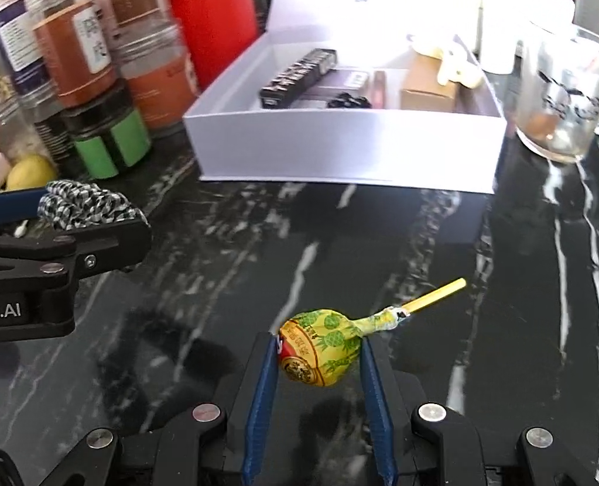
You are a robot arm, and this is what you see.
### How far is the yellow-wrapped lollipop at (321,355) from me, looking through this camera? Round it.
Somewhere near 11 cm.

### which one is more distant the open lilac box at (351,148) or the point at (215,320)
The open lilac box at (351,148) is the farther one.

### At what distance from the camera does the point at (462,485) appear? Round it.
It's roughly 5 cm from the lens.

### Let me know whether the point at (102,11) is farther from the camera than 20 cm.
yes

### Please tell me the depth of the point at (297,105) as seen from the camera. Round it.
That's 34 cm.

### What depth does the camera see the point at (525,304) at? Round it.
Around 17 cm.

